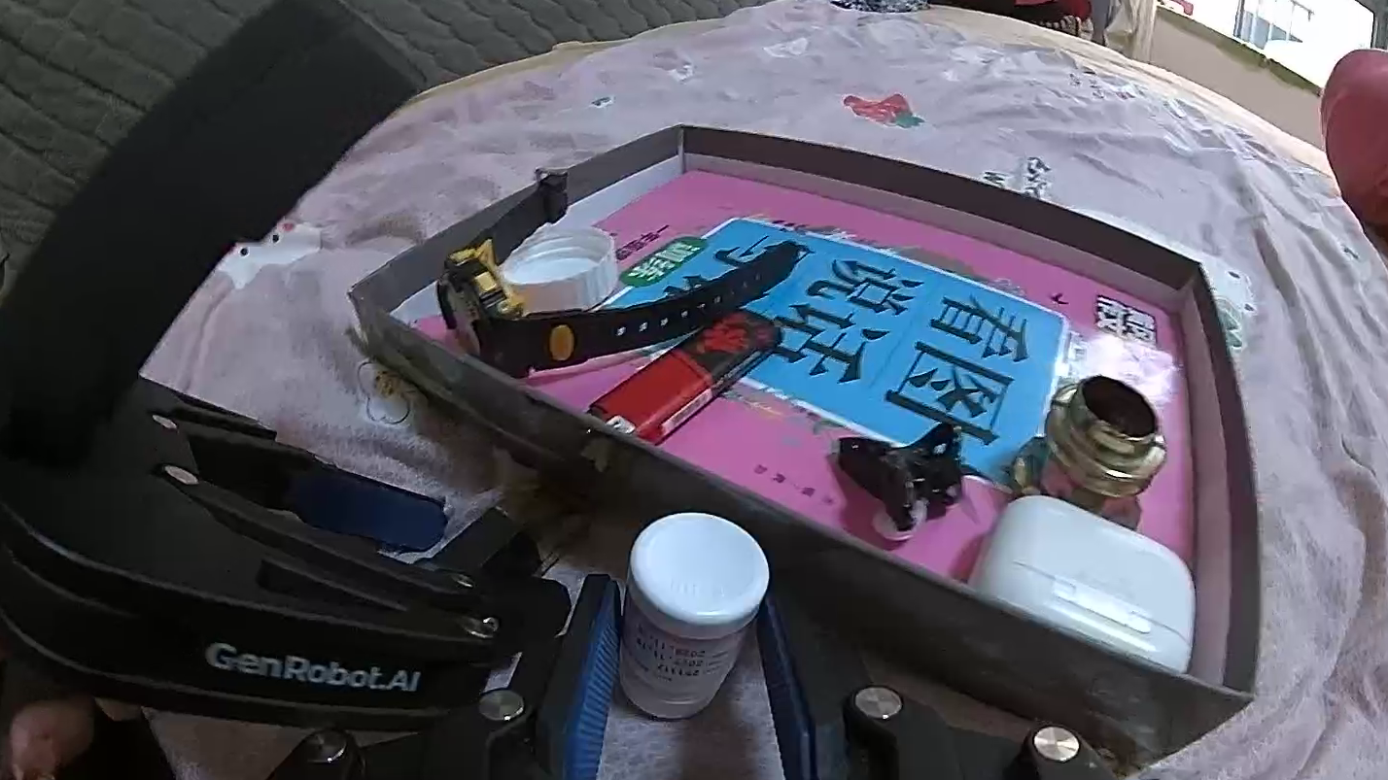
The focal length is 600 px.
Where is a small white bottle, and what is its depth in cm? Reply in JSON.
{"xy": [695, 613], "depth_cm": 10.3}
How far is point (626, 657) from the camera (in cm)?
12.0
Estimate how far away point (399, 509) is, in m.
0.17
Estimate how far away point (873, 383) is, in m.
0.19
